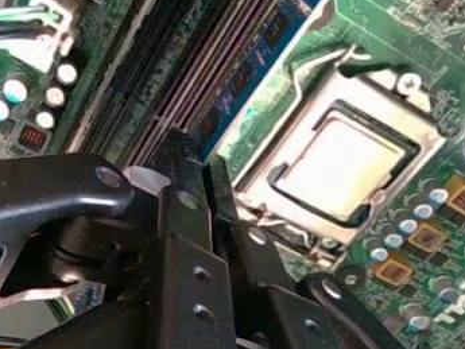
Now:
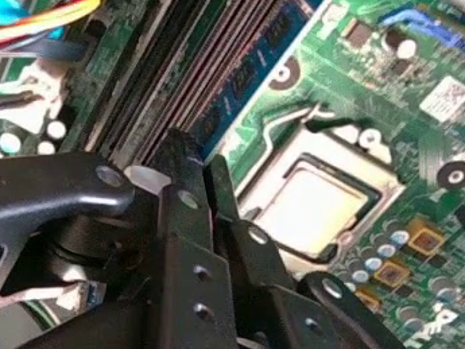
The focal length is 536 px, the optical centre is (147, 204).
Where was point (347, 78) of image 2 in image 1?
[385, 16]
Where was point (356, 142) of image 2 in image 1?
[394, 88]
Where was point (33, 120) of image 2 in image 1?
[42, 58]
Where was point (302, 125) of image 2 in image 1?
[335, 70]
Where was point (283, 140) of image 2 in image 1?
[314, 87]
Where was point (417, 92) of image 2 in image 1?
[461, 31]
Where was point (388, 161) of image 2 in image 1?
[428, 110]
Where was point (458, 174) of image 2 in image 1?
out of view
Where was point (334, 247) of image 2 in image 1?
[367, 207]
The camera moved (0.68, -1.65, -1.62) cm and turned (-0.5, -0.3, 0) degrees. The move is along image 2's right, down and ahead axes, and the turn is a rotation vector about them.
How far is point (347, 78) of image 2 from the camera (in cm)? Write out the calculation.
Match in image 1: (385, 16)
Lens distortion: small
Corrected for the turn = (385, 16) rotated by (0.5, 0.3, 0) degrees = (389, 10)
Disparity in y = 10 - 78 = -68 px
Pixels from centre = 10 - 204 = -194 px
Depth = (focal length * move down - pixels from centre * move ahead) / disparity = (536 * (-1.65) - (-194) * (-1.62)) / (-68) = (-884.4 - 314.28) / (-68) = -1198.68 / (-68) = 17.6 cm
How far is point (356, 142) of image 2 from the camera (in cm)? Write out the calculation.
Match in image 1: (394, 88)
Lens distortion: small
Corrected for the turn = (394, 88) rotated by (0.5, 0.3, 0) degrees = (398, 83)
Disparity in y = 83 - 142 = -59 px
Pixels from centre = 83 - 204 = -121 px
Depth = (focal length * move down - pixels from centre * move ahead) / disparity = (536 * (-1.65) - (-121) * (-1.62)) / (-59) = (-884.4 - 196.02) / (-59) = -1080.42 / (-59) = 18.3 cm
